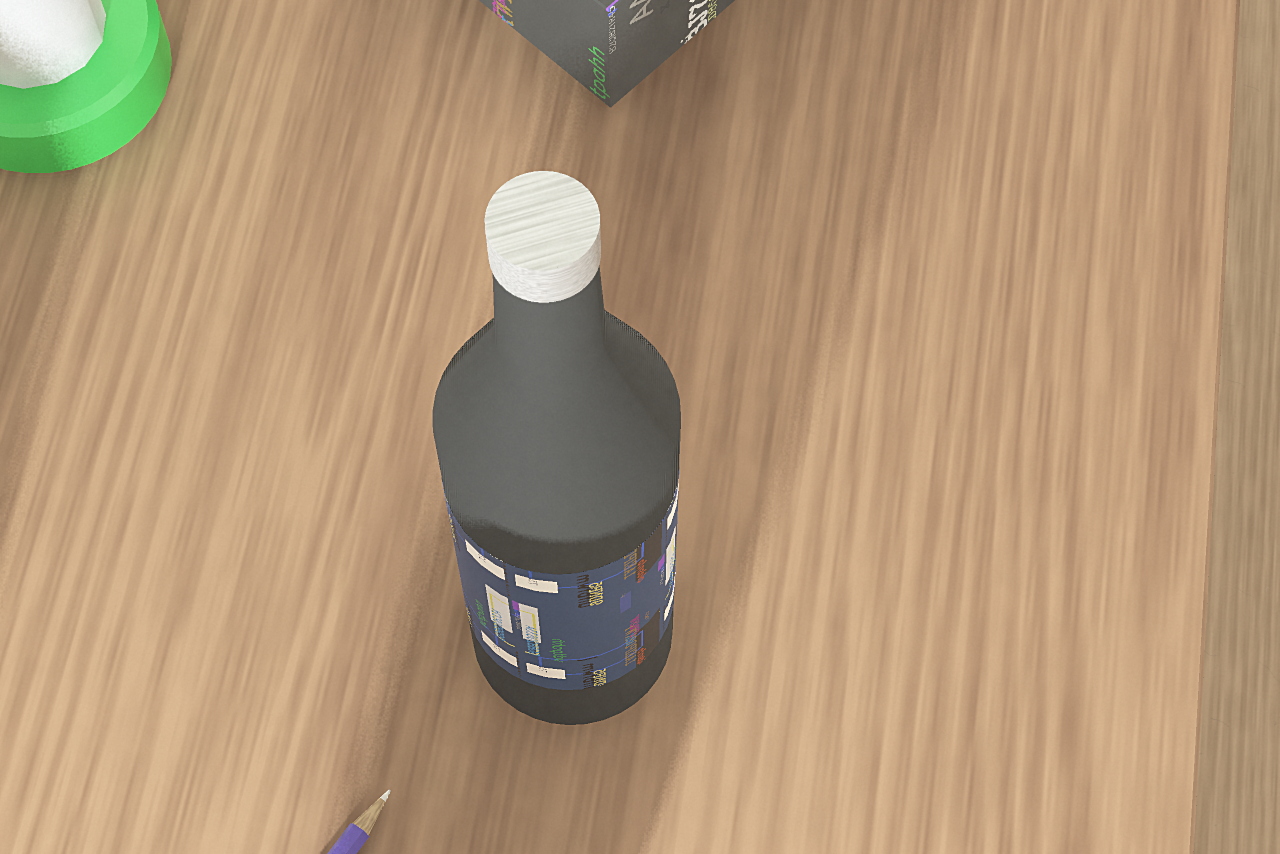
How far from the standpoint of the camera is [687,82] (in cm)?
96.4

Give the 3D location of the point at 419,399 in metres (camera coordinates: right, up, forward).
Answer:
(-0.088, 0.011, 0.898)

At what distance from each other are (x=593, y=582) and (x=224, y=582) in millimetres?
208

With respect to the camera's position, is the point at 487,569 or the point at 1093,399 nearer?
the point at 487,569

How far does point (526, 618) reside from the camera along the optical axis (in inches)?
29.33

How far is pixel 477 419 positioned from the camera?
658mm

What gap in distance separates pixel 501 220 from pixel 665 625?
0.854ft

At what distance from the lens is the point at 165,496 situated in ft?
2.887

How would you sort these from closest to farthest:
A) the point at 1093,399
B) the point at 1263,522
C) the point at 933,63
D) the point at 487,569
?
1. the point at 487,569
2. the point at 1093,399
3. the point at 933,63
4. the point at 1263,522

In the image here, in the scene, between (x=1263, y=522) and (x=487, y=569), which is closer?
(x=487, y=569)

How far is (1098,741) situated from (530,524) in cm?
27.6

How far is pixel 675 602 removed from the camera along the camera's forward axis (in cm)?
86.1

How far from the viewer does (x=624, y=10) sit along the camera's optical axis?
0.906 meters

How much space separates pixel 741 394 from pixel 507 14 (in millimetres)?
203

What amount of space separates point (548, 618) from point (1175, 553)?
0.886ft

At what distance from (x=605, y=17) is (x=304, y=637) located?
0.894ft

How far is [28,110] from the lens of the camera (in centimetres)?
91.6

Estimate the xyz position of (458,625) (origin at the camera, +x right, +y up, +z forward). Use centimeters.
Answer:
(-6.9, -7.5, 85.7)

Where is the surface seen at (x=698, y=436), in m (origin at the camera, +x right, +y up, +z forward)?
(0.023, -0.004, 0.891)

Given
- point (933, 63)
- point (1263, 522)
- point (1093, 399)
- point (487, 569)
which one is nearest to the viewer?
point (487, 569)

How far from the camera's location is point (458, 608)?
33.85 inches

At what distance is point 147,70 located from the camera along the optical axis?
3.053 ft

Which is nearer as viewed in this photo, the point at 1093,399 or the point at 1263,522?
the point at 1093,399
